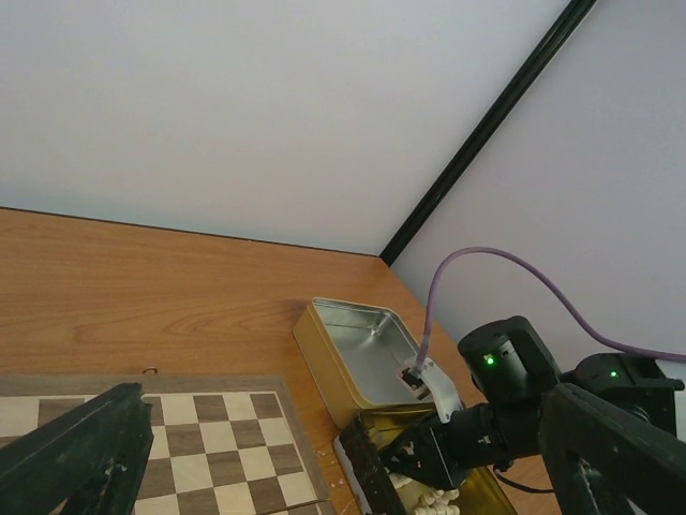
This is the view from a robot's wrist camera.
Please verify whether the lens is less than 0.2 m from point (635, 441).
Yes
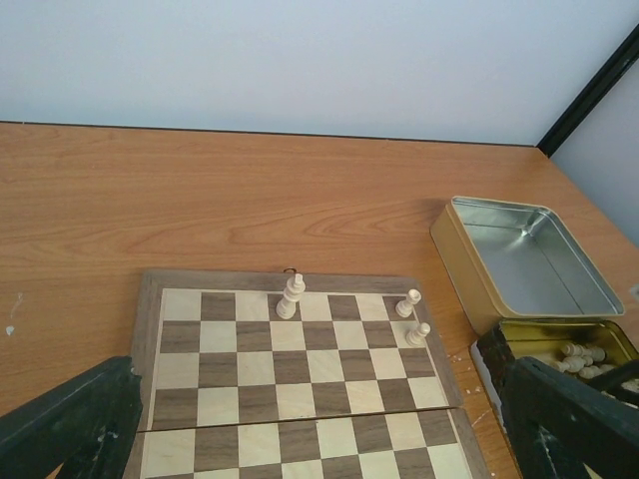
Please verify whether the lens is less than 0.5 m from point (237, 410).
Yes
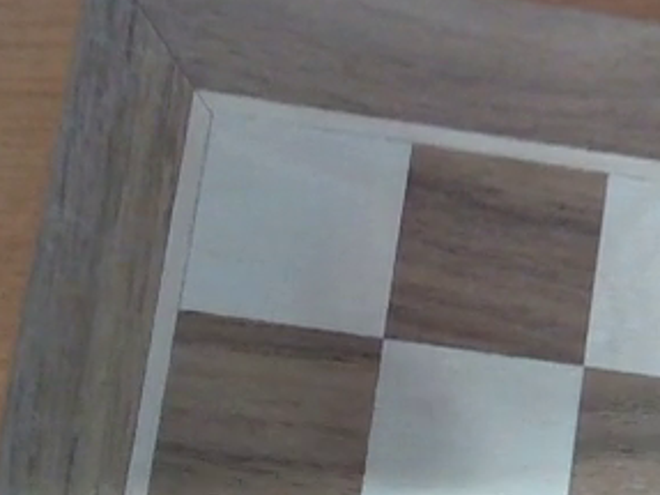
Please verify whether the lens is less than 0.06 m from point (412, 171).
No
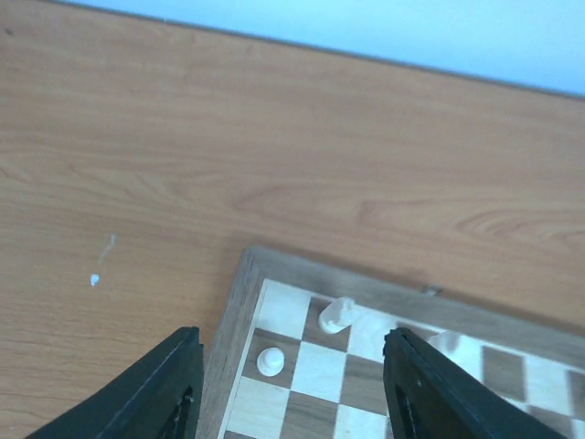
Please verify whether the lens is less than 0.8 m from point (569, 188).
Yes
